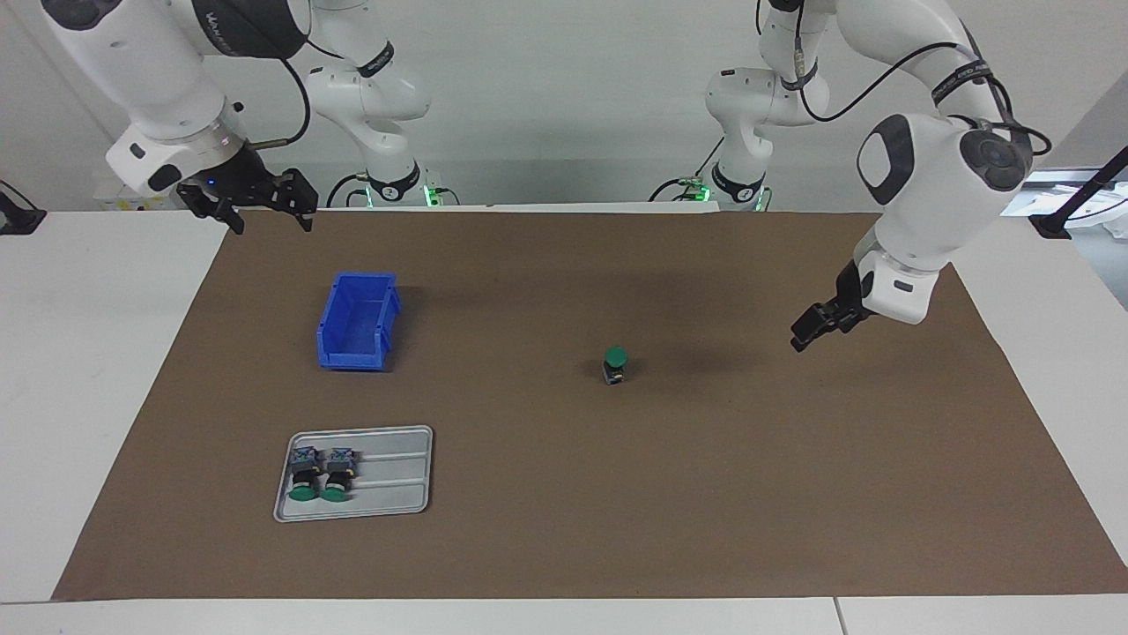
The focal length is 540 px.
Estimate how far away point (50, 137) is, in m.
1.725
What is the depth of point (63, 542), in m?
0.813
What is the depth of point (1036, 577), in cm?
81.3
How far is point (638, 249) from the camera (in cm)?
118.1
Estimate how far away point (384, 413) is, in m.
0.946
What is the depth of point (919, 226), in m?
0.566
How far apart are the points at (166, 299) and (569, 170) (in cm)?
127.8
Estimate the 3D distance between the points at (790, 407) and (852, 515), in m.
0.193
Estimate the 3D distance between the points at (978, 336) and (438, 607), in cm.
109.7
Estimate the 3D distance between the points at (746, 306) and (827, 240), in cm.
28.6
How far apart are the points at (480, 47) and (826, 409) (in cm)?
131.6
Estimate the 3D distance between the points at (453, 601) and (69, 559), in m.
0.576
